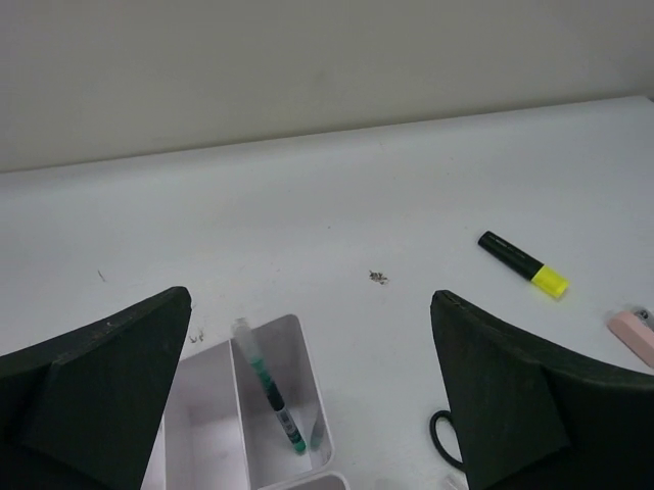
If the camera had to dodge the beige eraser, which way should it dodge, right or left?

Left.

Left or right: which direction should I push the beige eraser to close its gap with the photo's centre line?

Left.

